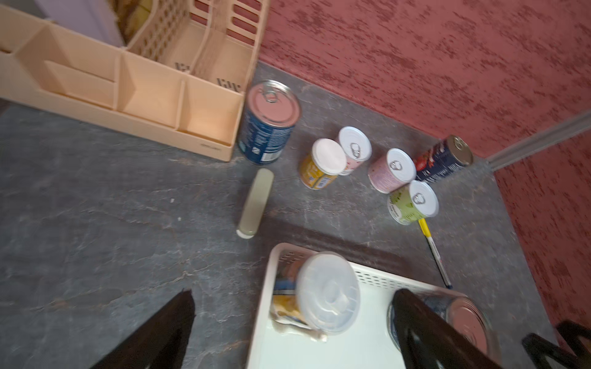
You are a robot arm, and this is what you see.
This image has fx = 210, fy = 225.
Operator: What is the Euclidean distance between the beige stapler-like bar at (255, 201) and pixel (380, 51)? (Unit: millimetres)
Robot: Estimated: 448 millimetres.
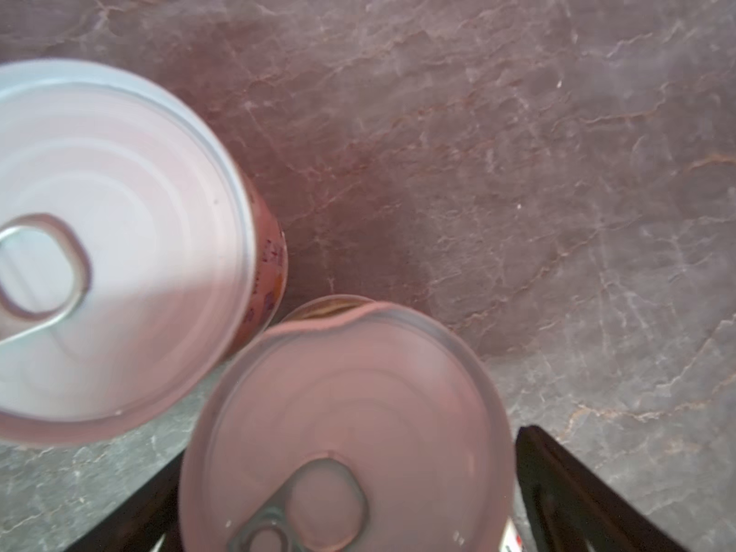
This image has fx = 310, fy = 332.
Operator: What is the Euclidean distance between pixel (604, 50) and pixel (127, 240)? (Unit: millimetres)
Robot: Estimated: 219 millimetres.
